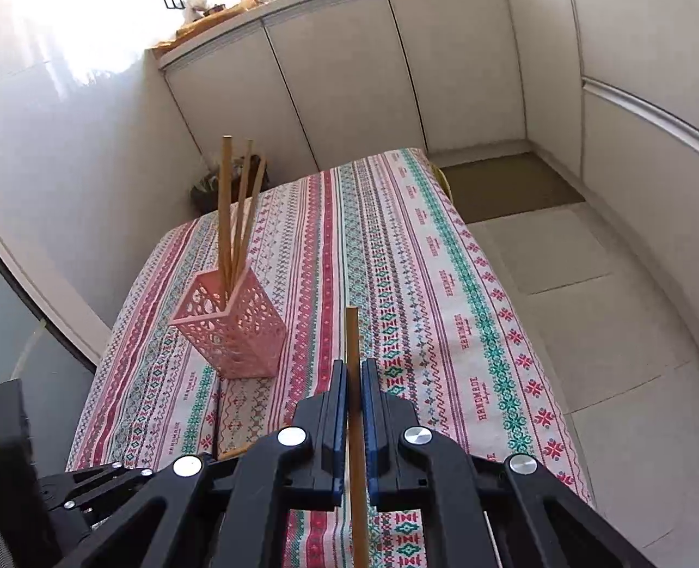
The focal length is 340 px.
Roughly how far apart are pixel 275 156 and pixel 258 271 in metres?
0.811

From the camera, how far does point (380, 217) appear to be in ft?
1.629

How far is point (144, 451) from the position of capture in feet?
0.976

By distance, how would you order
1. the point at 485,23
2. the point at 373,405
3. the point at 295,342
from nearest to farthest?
the point at 373,405 → the point at 295,342 → the point at 485,23

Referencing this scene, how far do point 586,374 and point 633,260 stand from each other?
390mm

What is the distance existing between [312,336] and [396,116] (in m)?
0.959

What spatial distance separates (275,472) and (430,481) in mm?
35

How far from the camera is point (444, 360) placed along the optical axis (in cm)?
29.0

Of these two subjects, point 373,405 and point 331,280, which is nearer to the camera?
point 373,405

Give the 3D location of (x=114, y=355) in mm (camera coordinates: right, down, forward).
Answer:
(-384, 114, 441)

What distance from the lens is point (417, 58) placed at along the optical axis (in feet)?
2.970

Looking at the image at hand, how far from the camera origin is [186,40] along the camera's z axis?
82.1cm

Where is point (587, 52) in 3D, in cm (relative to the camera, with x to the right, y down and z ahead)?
(56.6, -56.1, 50.0)

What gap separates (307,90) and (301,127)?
137 mm

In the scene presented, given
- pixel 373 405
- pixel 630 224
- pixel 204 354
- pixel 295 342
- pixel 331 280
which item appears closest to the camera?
pixel 373 405

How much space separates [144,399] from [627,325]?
2.925 ft

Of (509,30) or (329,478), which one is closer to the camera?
(329,478)

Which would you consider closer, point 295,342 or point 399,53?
point 295,342

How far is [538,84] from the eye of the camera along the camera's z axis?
825mm

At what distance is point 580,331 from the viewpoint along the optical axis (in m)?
0.577

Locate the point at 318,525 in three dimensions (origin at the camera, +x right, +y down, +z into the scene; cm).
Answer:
(-2.5, 18.8, 21.1)

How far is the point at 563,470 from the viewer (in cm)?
18.1

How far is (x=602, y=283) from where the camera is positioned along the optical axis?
0.634 metres
